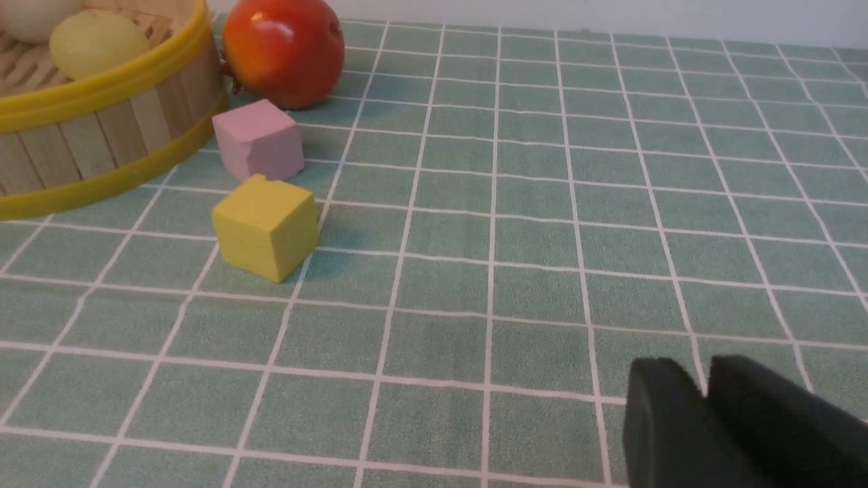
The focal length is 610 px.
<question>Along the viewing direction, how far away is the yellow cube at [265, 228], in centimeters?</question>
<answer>28.5cm</answer>
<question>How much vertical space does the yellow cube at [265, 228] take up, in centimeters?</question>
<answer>3.6cm</answer>
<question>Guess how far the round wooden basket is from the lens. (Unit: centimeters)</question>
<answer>32.1cm</answer>
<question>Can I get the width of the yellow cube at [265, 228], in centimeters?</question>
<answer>5.3cm</answer>
